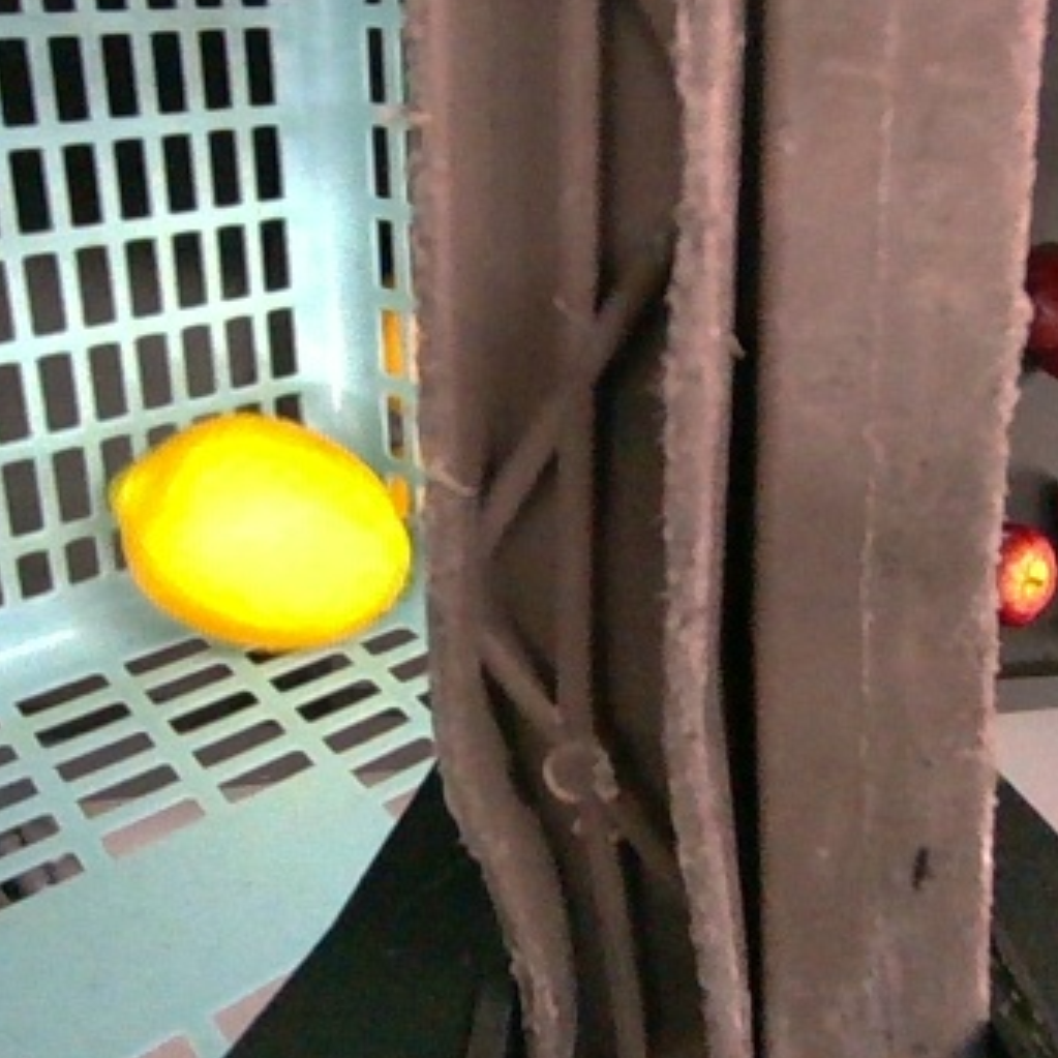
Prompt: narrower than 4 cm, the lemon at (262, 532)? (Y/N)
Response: N

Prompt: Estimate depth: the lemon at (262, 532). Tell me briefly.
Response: The distance between the lens and the lemon at (262, 532) is 0.328 m.

